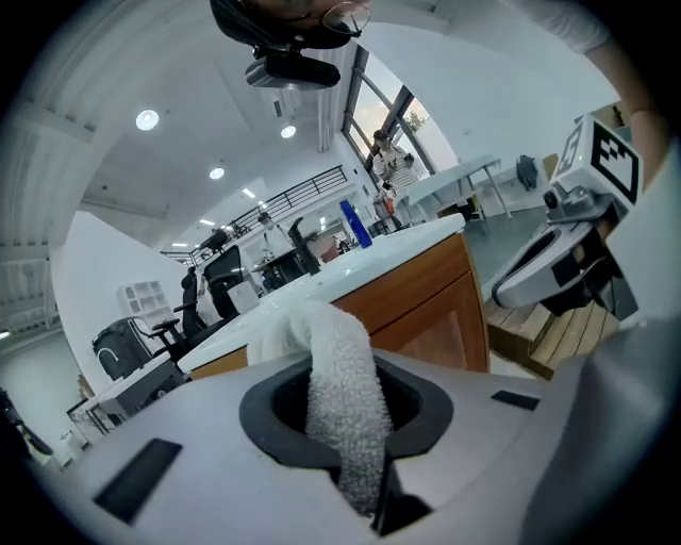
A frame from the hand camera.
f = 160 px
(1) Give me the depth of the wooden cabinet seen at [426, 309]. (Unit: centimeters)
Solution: Approximately 24.9 centimeters
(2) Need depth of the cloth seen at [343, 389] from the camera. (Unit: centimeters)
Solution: Approximately 6.3 centimeters
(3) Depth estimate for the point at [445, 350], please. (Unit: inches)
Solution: Approximately 10.6 inches
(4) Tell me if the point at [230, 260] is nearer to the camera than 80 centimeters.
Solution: No
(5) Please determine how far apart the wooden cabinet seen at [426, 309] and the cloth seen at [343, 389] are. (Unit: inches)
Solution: Approximately 9.3 inches
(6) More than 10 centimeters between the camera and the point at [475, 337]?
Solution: Yes
